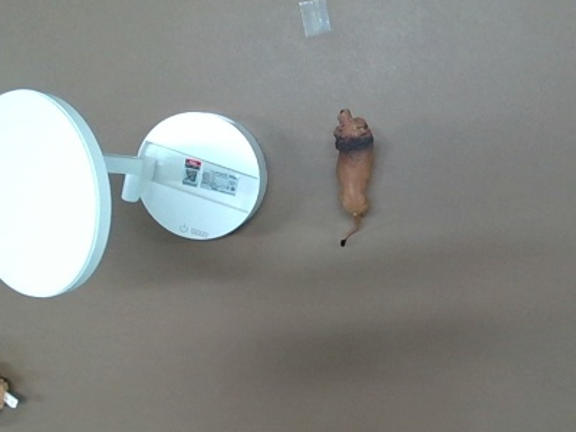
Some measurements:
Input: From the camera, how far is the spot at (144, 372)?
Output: 0.605 metres
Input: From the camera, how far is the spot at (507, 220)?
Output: 0.525 metres
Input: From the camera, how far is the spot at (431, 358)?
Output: 0.555 metres
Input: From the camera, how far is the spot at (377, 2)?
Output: 0.516 metres
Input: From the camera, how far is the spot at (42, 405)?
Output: 0.630 metres
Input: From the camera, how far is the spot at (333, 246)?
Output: 0.555 metres
